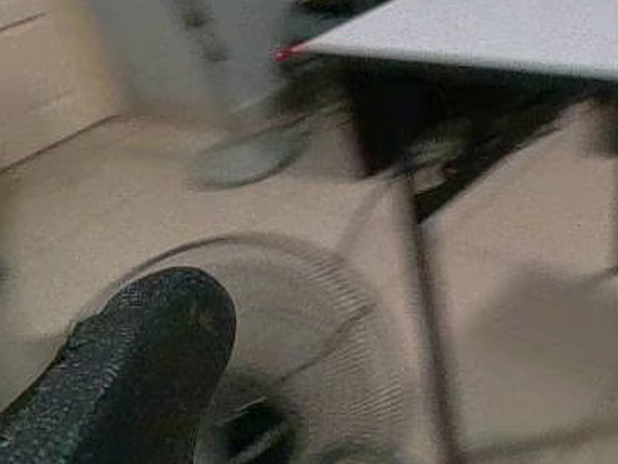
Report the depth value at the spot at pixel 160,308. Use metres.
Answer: I'd estimate 0.082 meters.
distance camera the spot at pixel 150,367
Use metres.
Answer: The spot at pixel 150,367 sits about 0.076 meters away.
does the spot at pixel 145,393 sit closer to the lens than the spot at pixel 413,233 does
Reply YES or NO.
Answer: YES
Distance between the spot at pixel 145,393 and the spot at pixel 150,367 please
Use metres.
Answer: Best guess: 0.003 meters.
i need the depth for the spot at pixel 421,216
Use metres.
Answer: Roughly 0.755 meters.
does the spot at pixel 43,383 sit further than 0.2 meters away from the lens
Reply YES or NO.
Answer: NO
